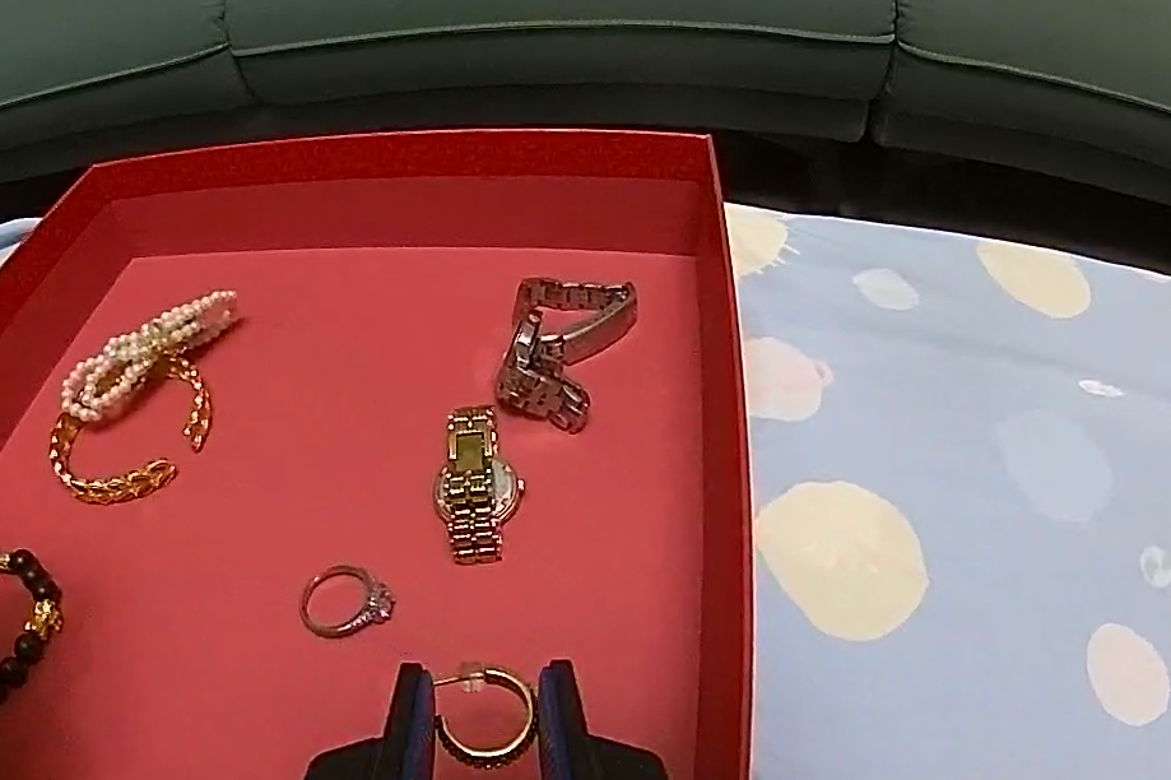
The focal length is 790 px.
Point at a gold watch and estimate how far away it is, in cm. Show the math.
Position in the image: (478, 490)
Opposite edges: (437, 478), (520, 494)
Span in pixels = √((520 − 437)² + (494 − 478)²) = 85 px
Real span ≈ 2.2 cm
Distance = focal length × real span / span in pixels = 790 × 2.2 / 85 = 20.4 cm
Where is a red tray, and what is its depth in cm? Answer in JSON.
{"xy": [180, 709], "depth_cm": 17.8}
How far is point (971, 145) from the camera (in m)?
0.68
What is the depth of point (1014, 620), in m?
0.17
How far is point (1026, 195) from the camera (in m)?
0.81
